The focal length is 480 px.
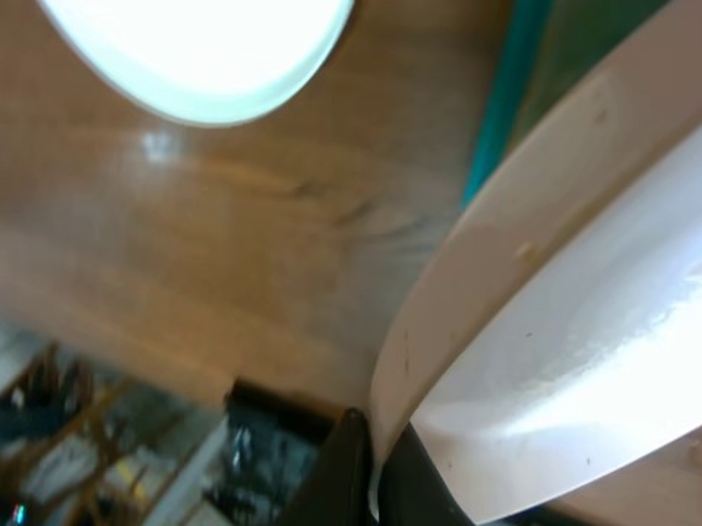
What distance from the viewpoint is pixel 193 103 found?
0.824 feet

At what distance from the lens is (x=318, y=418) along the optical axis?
0.37 metres

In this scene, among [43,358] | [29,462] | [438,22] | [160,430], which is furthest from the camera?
[160,430]

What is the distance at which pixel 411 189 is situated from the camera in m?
0.24

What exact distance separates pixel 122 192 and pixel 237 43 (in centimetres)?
15.5

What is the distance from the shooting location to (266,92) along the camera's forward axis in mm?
229

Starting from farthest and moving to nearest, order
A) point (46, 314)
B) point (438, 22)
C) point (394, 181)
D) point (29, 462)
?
1. point (29, 462)
2. point (46, 314)
3. point (394, 181)
4. point (438, 22)

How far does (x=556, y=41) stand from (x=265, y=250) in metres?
0.20

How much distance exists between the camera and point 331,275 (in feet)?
0.97

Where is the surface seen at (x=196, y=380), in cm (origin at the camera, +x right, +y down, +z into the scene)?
(-13.7, 10.5, 43.0)

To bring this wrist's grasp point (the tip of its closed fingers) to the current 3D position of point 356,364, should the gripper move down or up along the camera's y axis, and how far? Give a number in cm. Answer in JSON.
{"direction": "down", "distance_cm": 3.7}

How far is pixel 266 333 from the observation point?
35.4cm

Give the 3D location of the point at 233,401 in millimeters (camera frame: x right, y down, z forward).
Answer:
(-97, 114, 396)

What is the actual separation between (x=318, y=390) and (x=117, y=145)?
22.1cm

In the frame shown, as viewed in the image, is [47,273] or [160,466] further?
[160,466]

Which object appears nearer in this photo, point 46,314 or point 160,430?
point 46,314

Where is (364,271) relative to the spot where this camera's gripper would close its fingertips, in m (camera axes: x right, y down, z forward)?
(0.005, -0.029, 0.188)

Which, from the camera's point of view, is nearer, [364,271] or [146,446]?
[364,271]

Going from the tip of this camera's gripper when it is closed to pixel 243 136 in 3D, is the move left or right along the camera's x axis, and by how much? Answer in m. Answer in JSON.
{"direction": "left", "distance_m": 0.063}

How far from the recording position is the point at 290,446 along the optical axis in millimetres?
384

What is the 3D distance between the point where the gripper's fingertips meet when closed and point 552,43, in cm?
16.4

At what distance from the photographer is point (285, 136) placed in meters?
0.26

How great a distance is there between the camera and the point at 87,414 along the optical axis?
1859 mm

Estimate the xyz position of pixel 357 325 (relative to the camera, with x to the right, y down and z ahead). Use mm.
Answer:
(5, 40, 310)

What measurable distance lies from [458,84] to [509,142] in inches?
1.34

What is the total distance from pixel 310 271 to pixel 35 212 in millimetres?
246

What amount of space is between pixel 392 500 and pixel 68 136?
0.35 m
